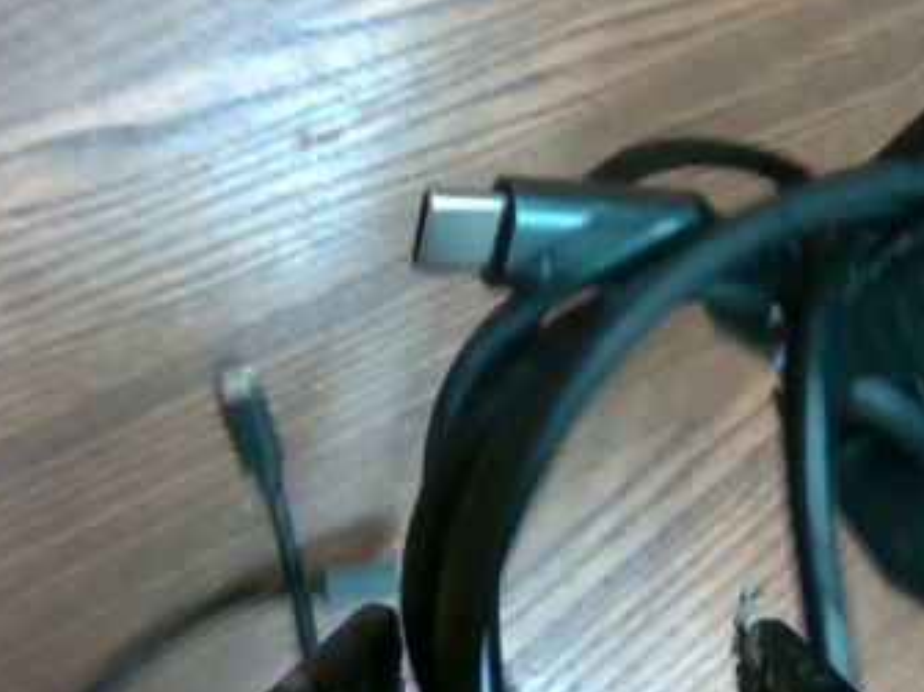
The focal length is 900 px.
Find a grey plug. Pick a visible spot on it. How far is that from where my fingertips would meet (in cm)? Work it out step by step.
Where the fingertips would meet: at (575, 657), depth ≈ 9.5 cm
Grey plug: at (528, 227), depth ≈ 10.0 cm
Ahead = object depth - fingertip depth = 10.0 - 9.5 = 0.5 cm
Right of the fingertips ≈ -0.5 cm
Down from the fingertips ≈ -4.6 cm
Distance = √(ahead² + right² + down²) = √(0.5² + (-0.5)² + (-4.6)²) = 4.7 cm
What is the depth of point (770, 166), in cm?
31.5
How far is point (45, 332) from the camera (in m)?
0.239
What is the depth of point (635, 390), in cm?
29.9
